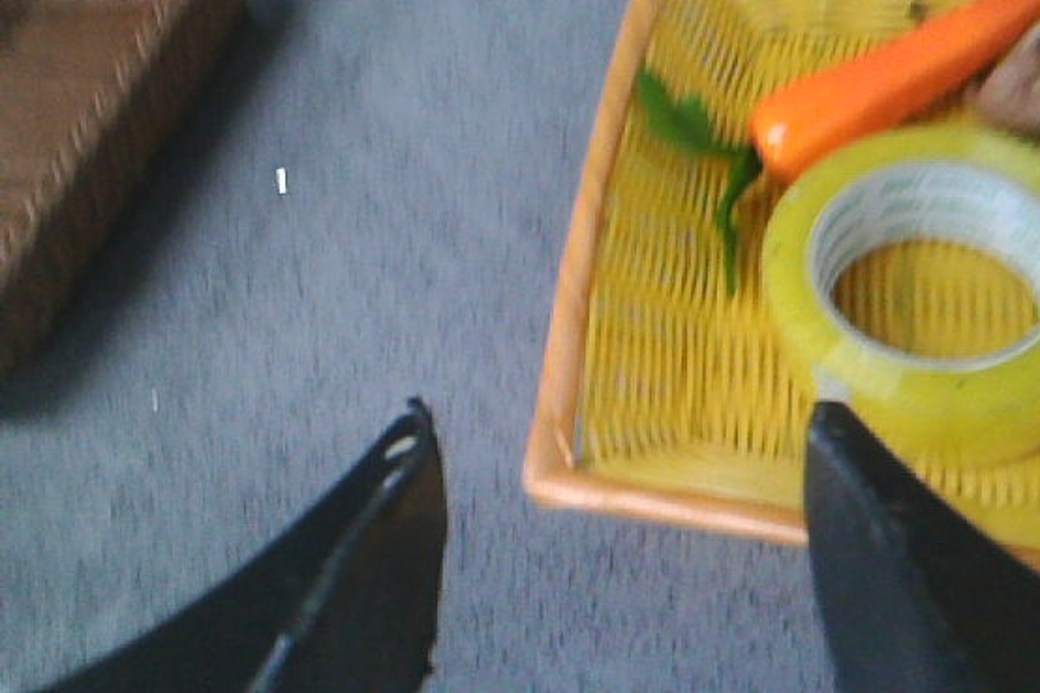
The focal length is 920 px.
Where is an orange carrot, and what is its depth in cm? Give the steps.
Position in the image: (853, 100)
Opposite edges: (892, 41), (926, 104)
Apparent size = sqrt((926 - 892)^2 + (104 - 41)^2) = 72 px
Actual size: about 2.9 cm
Depth = focal length * actual size / apparent size = 920 * 2.9 / 72 = 37.1 cm
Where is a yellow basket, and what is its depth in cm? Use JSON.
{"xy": [672, 410], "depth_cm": 33.4}
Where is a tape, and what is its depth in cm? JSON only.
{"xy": [973, 186], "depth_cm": 31.9}
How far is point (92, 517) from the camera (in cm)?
40.7
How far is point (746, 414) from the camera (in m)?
0.337
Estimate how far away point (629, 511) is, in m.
0.276
